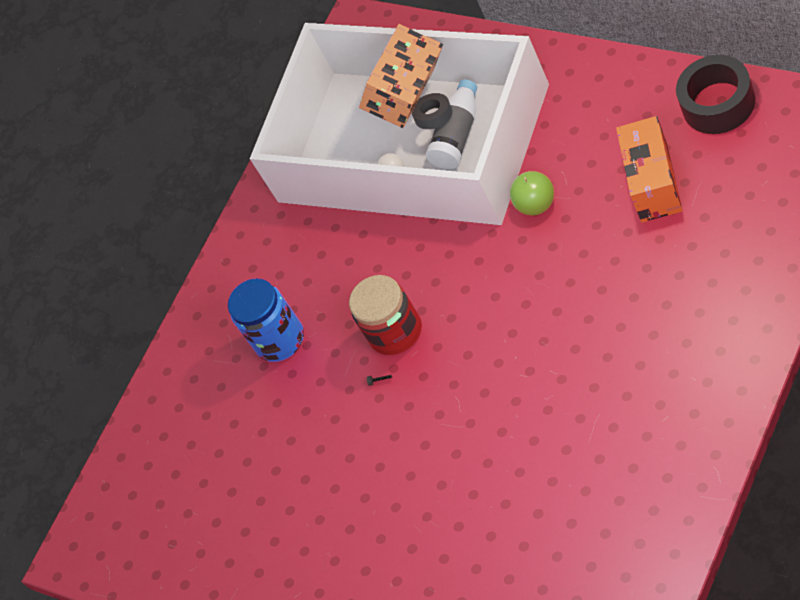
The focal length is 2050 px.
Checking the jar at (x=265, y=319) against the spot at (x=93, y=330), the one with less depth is the jar at (x=265, y=319).
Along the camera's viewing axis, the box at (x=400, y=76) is 3.07 m out.
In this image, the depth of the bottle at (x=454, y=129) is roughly 3.12 m.
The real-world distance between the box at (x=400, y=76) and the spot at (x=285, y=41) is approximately 1.29 m.
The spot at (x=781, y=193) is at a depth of 2.93 m.
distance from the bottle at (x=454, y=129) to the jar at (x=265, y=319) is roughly 0.43 m
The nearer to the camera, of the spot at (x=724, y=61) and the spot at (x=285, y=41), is the spot at (x=724, y=61).
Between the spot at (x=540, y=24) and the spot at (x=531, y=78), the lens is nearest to the spot at (x=531, y=78).
